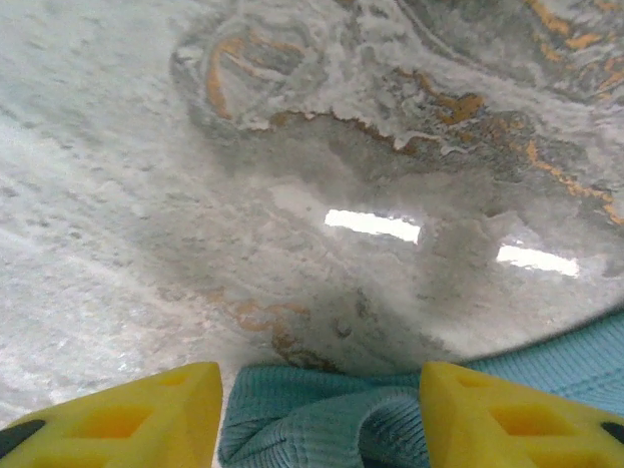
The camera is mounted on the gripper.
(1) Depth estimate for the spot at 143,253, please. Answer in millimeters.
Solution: 99 mm
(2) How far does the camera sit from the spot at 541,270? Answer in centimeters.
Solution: 8.6 cm
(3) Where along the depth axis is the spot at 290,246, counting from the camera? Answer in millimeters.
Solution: 92 mm
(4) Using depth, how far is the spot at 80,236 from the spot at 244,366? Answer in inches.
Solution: 2.3 in
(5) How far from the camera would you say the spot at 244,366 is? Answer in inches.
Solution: 4.7 in
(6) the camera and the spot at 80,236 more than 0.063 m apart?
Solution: Yep
